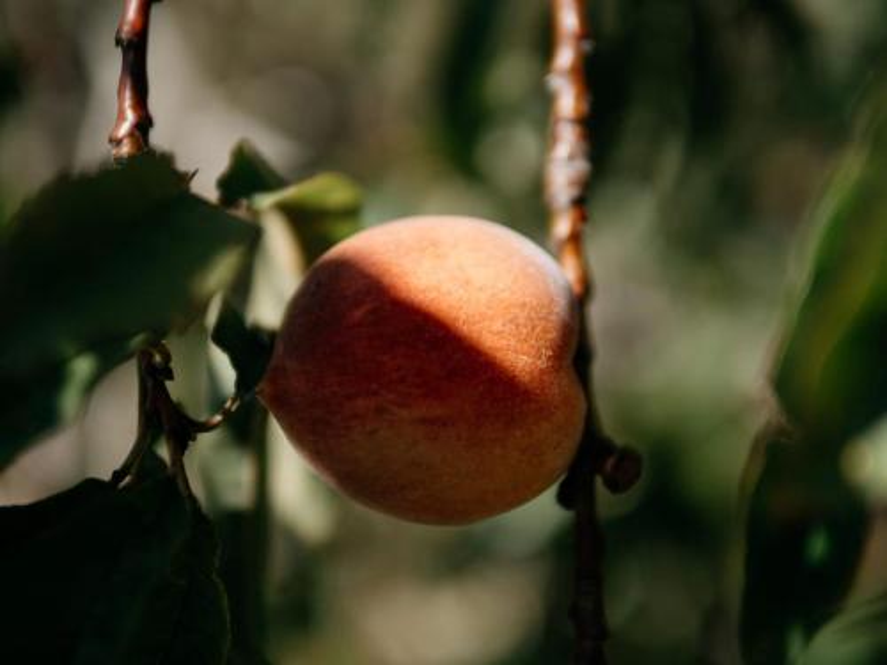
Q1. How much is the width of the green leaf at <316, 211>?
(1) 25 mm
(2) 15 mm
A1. 1

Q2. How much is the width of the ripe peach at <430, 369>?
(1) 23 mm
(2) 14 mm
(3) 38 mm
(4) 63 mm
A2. 4

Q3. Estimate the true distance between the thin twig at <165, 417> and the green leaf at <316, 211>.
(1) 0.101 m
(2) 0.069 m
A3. 1

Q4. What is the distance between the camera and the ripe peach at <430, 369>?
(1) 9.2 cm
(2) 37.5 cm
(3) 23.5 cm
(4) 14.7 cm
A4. 2

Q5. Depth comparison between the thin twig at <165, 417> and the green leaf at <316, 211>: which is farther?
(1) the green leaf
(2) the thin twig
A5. 1

